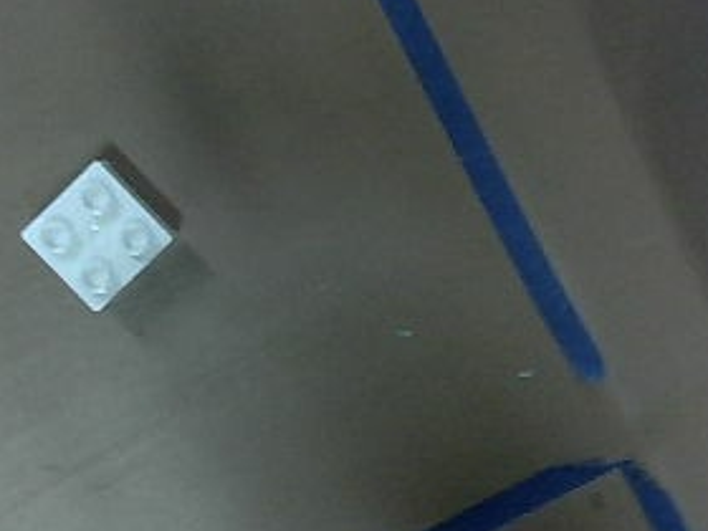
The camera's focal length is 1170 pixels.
The depth of the surface at (628, 104) is 35.0cm.
From the lens, the surface at (701, 365) is about 35.9cm away.
The direct distance between the surface at (603, 99) and the surface at (628, 104) works out to 0.8cm.
